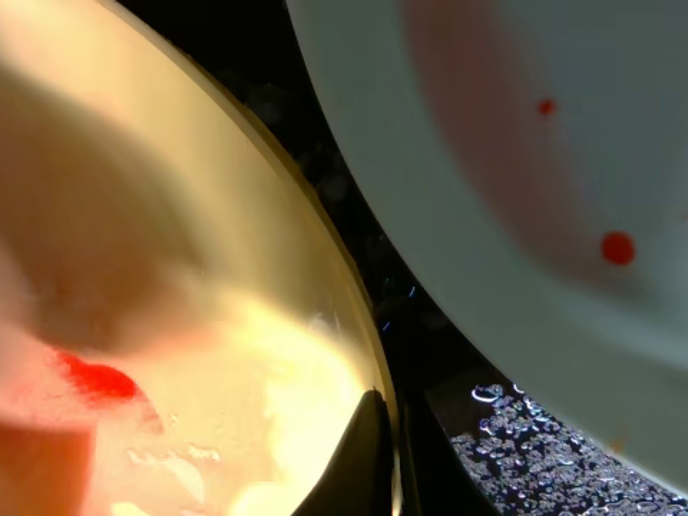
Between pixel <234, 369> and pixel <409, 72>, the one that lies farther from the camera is pixel <234, 369>.
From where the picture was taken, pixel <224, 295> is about ten centimetres away.
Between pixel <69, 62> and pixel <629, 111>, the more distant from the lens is pixel <69, 62>.
